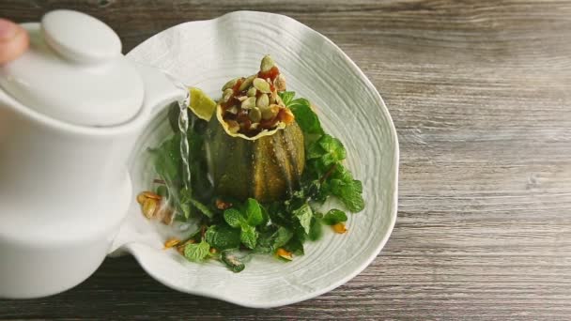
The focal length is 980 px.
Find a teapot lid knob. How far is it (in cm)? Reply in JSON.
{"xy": [80, 37], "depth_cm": 59.6}
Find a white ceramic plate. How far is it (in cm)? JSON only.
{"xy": [336, 115], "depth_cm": 88.7}
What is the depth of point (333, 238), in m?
0.805
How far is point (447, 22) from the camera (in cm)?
108.0
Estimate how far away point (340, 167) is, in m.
0.841
